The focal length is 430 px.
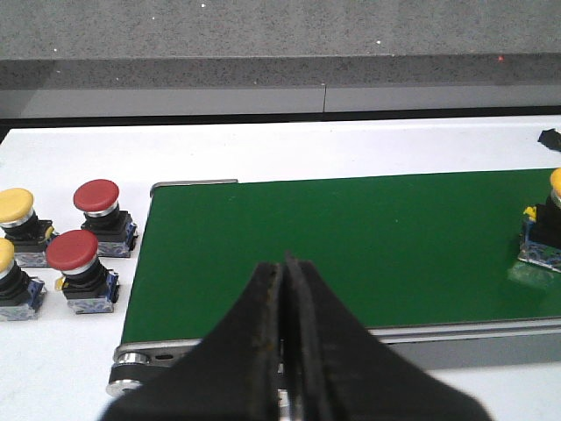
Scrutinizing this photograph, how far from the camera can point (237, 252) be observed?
33.9 centimetres

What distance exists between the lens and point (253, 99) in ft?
1.834

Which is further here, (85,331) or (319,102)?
(319,102)

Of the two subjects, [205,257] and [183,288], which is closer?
[183,288]

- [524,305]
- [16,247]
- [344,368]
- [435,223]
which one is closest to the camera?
[344,368]

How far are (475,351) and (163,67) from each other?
435 mm

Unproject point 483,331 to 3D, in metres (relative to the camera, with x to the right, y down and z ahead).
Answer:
(0.140, 0.097, 0.301)

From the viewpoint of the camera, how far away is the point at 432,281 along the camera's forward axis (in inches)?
12.48

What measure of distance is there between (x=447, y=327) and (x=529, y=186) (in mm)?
173

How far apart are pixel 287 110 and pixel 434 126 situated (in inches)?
7.64

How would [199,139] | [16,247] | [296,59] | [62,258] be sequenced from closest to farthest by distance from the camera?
1. [62,258]
2. [16,247]
3. [296,59]
4. [199,139]

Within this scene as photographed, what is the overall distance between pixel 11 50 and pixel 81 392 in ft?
1.344

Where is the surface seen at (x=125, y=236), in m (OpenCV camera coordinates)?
(-0.147, 0.043, 0.409)

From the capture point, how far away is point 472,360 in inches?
13.04

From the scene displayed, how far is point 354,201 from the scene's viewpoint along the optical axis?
0.377 metres

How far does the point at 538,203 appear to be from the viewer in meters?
0.374

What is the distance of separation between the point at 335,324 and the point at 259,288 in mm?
23

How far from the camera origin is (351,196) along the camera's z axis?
0.382 m

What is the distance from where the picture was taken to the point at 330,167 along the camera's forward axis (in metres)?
0.515

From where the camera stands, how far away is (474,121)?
0.575 metres

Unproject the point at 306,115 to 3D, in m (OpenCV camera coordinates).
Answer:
(0.034, -0.102, 0.581)

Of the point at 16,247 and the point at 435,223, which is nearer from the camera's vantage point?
the point at 435,223

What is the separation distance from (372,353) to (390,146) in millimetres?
494
